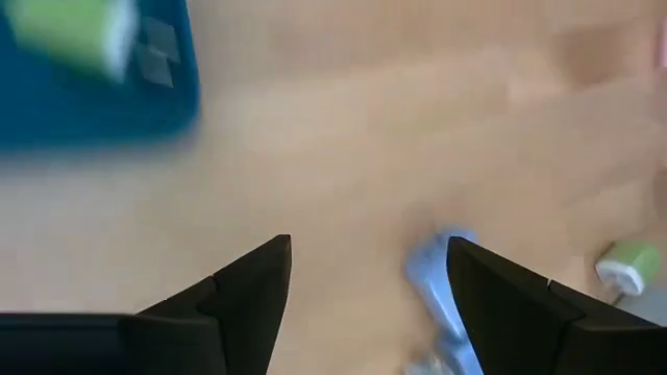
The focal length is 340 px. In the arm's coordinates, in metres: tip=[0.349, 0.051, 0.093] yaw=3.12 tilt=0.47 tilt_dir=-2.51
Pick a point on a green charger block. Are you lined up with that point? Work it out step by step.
Green charger block: pixel (81, 31)
Where the gripper would land: (291, 212)
Gap right in the picture ≈ -0.097 m
Gap up in the picture ≈ 0.086 m
Picture right, in the arm's axes = (cos(yaw), sin(yaw)) = (cos(3.12), sin(3.12)) = (-1.000, 0.022)
Picture up, in the arm's axes = (-sin(yaw), cos(yaw)) = (-0.022, -1.000)
Move = gap right × picture right + gap up × picture up = -0.097 × (-1.000, 0.022) + 0.086 × (-0.022, -1.000) = (0.095, -0.088) m
Goal = tip + move = (0.349, 0.051) + (0.095, -0.088) = (0.444, -0.037) m
Distance to move = √(0.095² + (-0.088)²) = 0.129 m
Lined up (within 0.02 m)? 0.129 ≥ 0.02, so no
